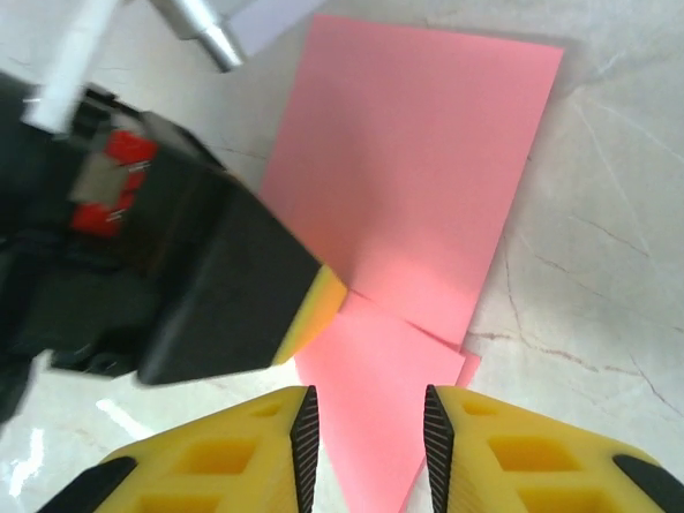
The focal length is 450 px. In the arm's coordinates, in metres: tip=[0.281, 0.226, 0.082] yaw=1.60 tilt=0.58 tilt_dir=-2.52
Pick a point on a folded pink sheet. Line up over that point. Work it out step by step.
Folded pink sheet: at (415, 180)
Where the gripper would land: (439, 339)
Gap right in the picture ≈ -0.007 m
Gap up in the picture ≈ 0.056 m
Picture right, in the arm's axes = (cos(yaw), sin(yaw)) = (cos(1.60), sin(1.60)) = (-0.029, 1.000)
Picture up, in the arm's axes = (-sin(yaw), cos(yaw)) = (-1.000, -0.029)
Move = gap right * picture right + gap up * picture up = -0.007 * (-0.029, 1.000) + 0.056 * (-1.000, -0.029) = (-0.056, -0.009) m
New position = tip + move = (0.281, 0.226) + (-0.056, -0.009) = (0.225, 0.217) m
Length of the move = sqrt((-0.056)^2 + (-0.009)^2) = 0.057 m
Lined up before the move (within 0.02 m)? 0.057 >= 0.02, so no
